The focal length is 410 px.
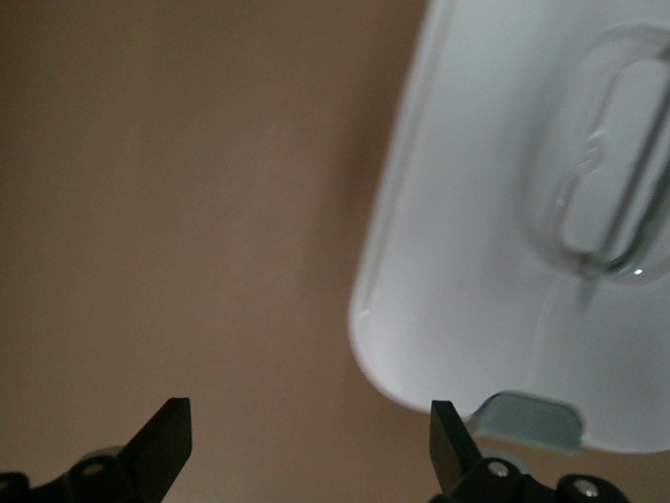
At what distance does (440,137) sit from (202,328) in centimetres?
23.1

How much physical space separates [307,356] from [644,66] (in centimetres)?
28.5

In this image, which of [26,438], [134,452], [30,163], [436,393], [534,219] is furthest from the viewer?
[26,438]

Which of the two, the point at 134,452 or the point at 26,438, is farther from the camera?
the point at 26,438

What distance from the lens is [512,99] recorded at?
21.8cm

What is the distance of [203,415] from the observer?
34.2 centimetres

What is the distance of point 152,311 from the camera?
0.323m

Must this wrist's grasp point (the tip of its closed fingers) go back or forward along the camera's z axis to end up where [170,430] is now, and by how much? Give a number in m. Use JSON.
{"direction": "back", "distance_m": 0.032}

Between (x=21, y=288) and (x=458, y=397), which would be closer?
(x=458, y=397)

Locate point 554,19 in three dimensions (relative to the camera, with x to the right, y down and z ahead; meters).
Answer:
(0.112, -0.123, 0.209)

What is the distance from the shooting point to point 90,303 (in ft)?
1.048

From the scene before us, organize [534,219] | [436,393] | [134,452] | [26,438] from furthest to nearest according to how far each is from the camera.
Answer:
1. [26,438]
2. [436,393]
3. [534,219]
4. [134,452]

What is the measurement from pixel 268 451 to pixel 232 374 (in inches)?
3.01

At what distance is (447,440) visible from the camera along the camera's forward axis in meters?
0.125

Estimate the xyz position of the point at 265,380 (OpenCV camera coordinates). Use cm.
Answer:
(-6.0, 10.3, 33.4)

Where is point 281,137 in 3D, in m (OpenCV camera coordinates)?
(-0.042, -0.087, 0.299)

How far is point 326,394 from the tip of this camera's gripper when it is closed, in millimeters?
178

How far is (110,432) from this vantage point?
1.136ft

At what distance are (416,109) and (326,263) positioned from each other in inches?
5.30

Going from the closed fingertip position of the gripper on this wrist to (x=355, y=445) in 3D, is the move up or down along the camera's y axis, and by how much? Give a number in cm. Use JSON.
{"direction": "down", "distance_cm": 10.0}

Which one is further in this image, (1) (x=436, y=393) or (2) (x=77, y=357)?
(2) (x=77, y=357)

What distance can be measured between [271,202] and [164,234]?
0.086 meters

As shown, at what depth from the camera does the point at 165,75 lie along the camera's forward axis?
0.951ft

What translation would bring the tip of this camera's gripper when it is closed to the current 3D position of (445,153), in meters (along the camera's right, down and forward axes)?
(0.070, -0.120, 0.062)

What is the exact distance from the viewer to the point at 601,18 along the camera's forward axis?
0.685 ft

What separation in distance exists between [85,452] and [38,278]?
15.8 cm

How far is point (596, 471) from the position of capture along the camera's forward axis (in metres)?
0.329
